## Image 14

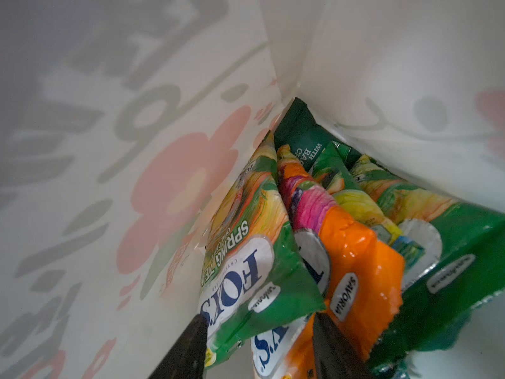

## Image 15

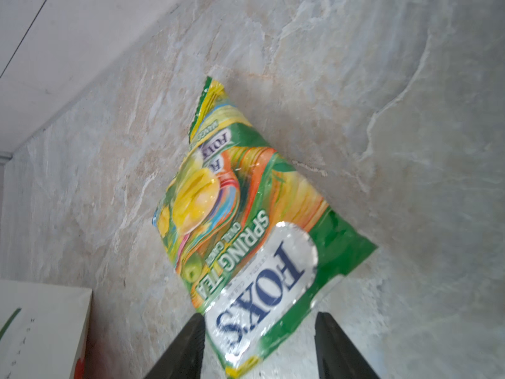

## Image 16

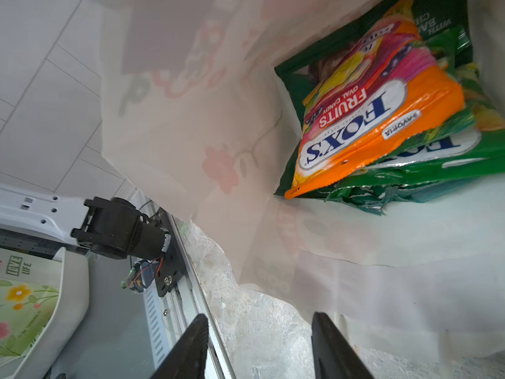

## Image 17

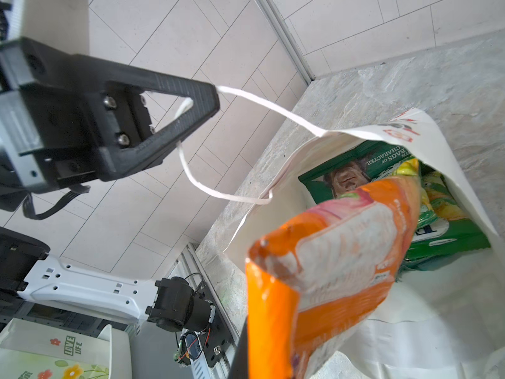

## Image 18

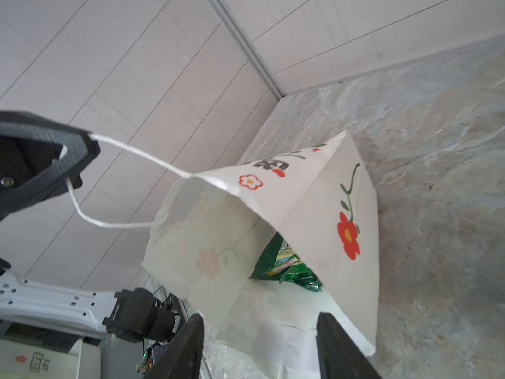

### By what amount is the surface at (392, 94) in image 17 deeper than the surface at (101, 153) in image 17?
0.333 metres

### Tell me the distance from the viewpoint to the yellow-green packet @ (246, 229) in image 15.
0.127 metres

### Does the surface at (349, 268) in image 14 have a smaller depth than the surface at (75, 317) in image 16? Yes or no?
yes

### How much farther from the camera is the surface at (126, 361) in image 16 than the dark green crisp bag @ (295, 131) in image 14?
0.170 metres

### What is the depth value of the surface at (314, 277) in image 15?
0.106 metres

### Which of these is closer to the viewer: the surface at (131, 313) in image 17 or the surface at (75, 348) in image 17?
the surface at (131, 313) in image 17

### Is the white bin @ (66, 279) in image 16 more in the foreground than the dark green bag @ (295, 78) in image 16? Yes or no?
no

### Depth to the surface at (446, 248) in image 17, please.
0.220 metres

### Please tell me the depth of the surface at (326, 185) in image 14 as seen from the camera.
0.175 metres

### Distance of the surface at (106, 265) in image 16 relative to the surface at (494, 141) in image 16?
0.756 metres

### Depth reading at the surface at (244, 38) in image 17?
0.723 metres

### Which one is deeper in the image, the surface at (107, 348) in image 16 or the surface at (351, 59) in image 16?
the surface at (107, 348) in image 16

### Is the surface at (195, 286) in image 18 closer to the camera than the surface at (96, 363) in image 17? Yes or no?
yes

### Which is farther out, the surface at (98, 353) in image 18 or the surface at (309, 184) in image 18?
the surface at (98, 353) in image 18

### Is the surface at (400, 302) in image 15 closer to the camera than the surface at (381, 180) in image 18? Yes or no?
yes

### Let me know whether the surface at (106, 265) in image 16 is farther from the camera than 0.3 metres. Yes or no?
yes

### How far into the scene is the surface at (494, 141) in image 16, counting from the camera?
0.138 metres

